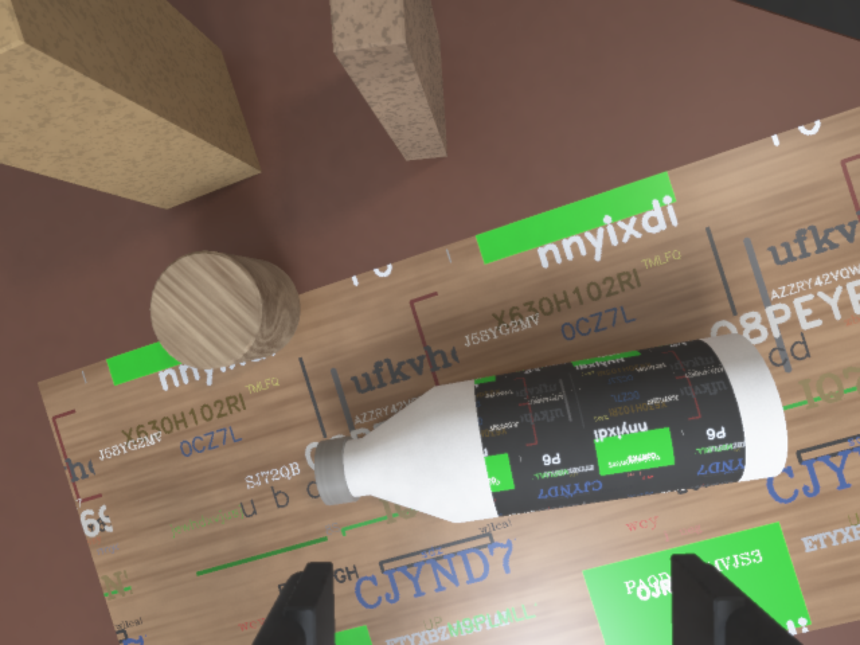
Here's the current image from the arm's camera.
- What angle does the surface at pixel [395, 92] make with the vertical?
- approx. 0 deg
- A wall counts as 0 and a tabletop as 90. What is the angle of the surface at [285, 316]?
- approx. 0 deg
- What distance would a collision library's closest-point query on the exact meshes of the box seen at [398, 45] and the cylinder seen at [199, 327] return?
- approx. 8.5cm
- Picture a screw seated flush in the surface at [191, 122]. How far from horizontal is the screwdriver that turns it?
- approx. 0 deg
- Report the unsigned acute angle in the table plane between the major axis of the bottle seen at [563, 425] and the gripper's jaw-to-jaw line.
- approx. 10 deg
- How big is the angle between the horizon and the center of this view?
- approx. 83 deg
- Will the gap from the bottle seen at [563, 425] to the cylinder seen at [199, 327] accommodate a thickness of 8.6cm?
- no
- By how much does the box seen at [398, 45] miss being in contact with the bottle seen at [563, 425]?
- approx. 10.9cm
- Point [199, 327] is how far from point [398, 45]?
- approx. 15.3cm
